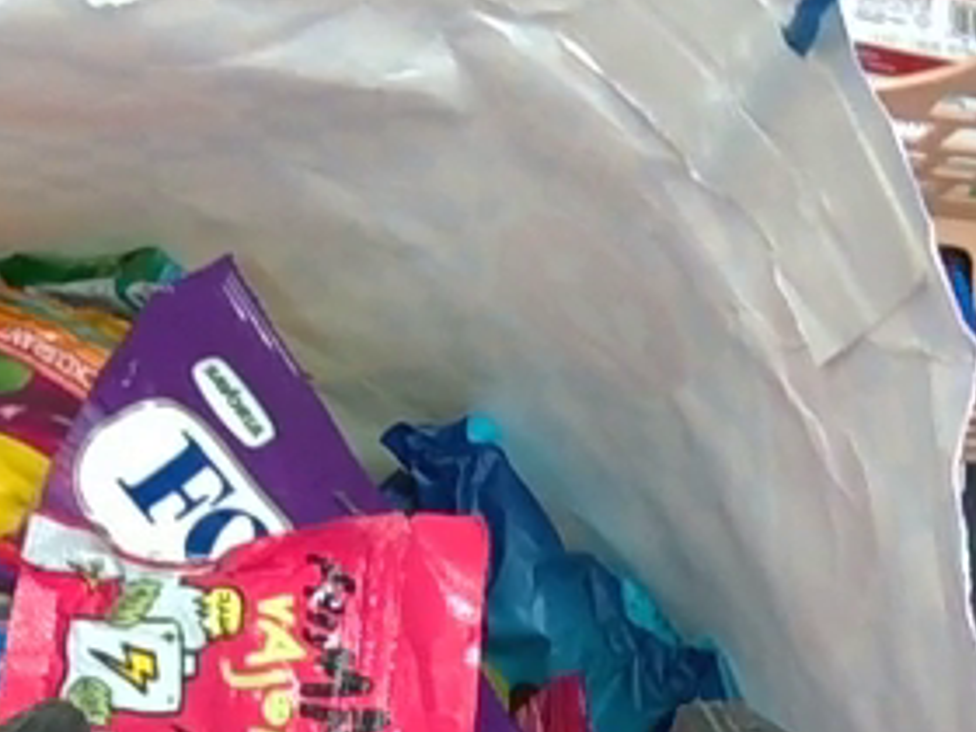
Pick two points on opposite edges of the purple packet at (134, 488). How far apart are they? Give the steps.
Physical size ≈ 7.5 cm
Edges: (27, 557), (306, 379)
Size in pixels = √((306 - 27)² + (557 - 379)²) = 331 px
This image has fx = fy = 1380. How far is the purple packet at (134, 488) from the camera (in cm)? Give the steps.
Distance = focal length × physical size / size in pixels = 1380 × 7.5 / 331 = 31.3 cm
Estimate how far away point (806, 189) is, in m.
0.205
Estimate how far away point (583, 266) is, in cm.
28.1
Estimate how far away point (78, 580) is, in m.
0.292
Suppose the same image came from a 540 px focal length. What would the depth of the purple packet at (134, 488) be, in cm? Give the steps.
Distance = focal length × physical size / size in pixels = 540 × 7.5 / 331 = 12.2 cm
